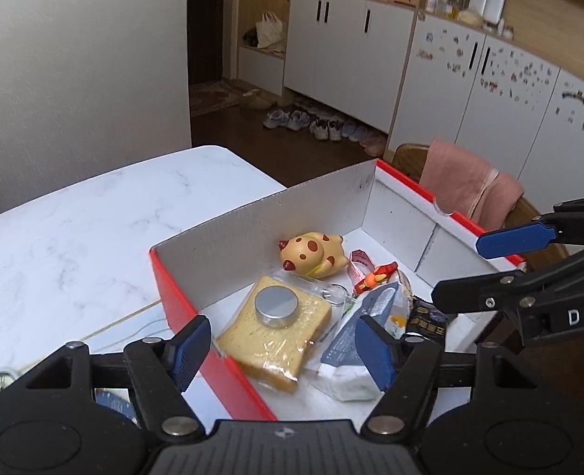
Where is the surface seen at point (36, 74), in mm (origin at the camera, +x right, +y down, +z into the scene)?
(-797, -512, 794)

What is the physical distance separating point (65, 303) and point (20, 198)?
962mm

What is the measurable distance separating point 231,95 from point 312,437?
2.960 m

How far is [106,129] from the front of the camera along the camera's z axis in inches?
43.03

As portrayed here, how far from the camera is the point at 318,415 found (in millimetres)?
280

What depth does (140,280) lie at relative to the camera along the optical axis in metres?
0.372

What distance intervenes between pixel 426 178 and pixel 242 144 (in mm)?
1702

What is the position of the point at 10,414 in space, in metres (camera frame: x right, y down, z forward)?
(-0.058, 0.037, 0.048)

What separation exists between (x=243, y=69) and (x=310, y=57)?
850 mm

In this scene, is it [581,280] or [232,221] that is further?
[232,221]

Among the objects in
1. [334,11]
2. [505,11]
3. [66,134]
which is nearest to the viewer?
[66,134]

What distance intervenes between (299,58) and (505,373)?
8.469 ft

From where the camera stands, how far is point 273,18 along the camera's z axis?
2479 mm

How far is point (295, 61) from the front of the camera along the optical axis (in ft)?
7.672

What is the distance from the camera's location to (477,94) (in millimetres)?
1496

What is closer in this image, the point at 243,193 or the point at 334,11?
the point at 243,193

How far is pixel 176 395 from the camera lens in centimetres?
7.1

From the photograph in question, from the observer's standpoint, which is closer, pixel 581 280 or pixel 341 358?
pixel 581 280

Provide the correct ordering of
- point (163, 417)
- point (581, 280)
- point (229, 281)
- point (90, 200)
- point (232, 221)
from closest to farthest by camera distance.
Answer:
point (163, 417) → point (581, 280) → point (232, 221) → point (229, 281) → point (90, 200)

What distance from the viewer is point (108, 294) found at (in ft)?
1.151

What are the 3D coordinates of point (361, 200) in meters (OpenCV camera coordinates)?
(0.086, -0.046, 0.431)

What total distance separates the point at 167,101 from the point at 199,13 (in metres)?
1.855

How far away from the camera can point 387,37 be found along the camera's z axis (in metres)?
1.724
